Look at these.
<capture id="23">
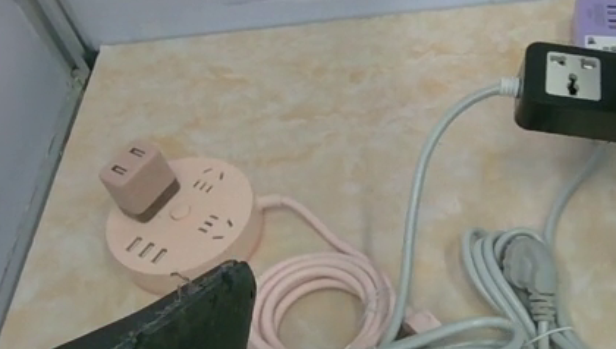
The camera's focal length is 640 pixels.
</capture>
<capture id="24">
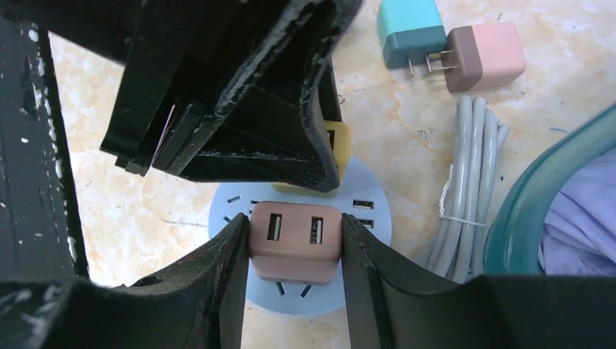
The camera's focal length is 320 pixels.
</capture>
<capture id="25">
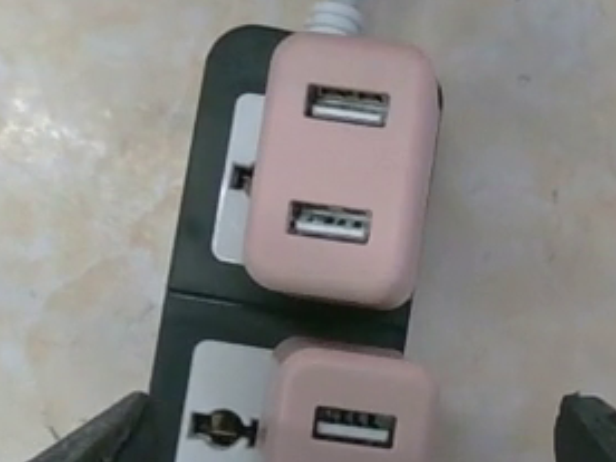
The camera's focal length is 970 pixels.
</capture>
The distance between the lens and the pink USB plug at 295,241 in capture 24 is 13.0 centimeters.
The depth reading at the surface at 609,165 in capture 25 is 22.9 centimeters.
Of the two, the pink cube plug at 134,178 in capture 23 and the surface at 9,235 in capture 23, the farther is the surface at 9,235 in capture 23.
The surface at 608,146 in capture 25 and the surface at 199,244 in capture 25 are 10.4 centimeters apart.
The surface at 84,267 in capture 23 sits 51.6 centimeters from the camera.
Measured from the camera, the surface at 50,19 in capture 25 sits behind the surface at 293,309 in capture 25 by 3.2 centimeters.
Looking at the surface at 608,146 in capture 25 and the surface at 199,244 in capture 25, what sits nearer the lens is the surface at 199,244 in capture 25.
